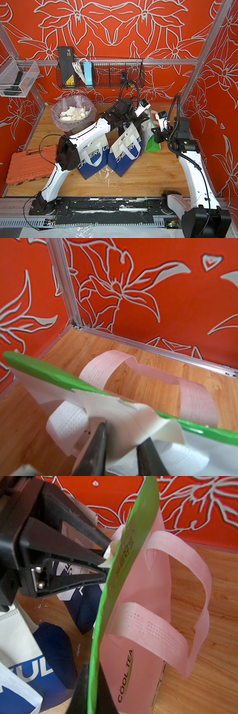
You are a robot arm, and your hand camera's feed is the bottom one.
Operator: distance from camera to point (22, 591)?
A) 18.6 cm
B) 10.6 cm
Robot: B
Operator: how far apart point (22, 591) and point (8, 554)
A) 7.4 cm
B) 4.9 cm
Robot: B
Operator: Figure out the depth difference between point (182, 483) and the closer point (23, 547)
A) 70.4 cm
B) 32.2 cm
C) 14.7 cm
D) 154.3 cm
Robot: B
Operator: What's the depth to point (31, 674)?
A) 9.8 cm
B) 15.0 cm
C) 22.9 cm
D) 6.4 cm
Robot: B
